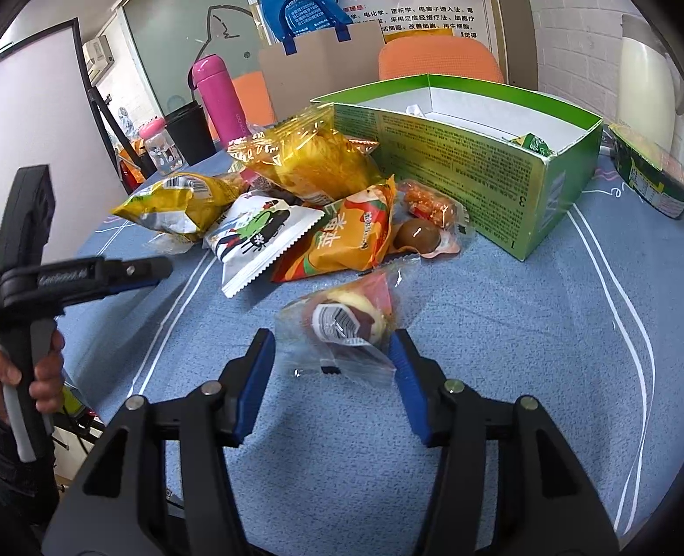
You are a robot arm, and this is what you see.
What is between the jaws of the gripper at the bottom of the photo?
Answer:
a small clear-wrapped snack packet
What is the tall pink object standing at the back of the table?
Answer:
a bottle
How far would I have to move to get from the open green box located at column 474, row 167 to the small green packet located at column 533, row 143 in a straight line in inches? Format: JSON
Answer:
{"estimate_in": 4.4}
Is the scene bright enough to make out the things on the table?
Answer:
Yes, the scene is well lit and the things on the table are easy to see.
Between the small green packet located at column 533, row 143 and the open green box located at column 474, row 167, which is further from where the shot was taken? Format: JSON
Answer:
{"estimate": "small green packet"}
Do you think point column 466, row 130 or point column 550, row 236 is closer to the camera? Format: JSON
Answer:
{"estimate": "point column 466, row 130"}
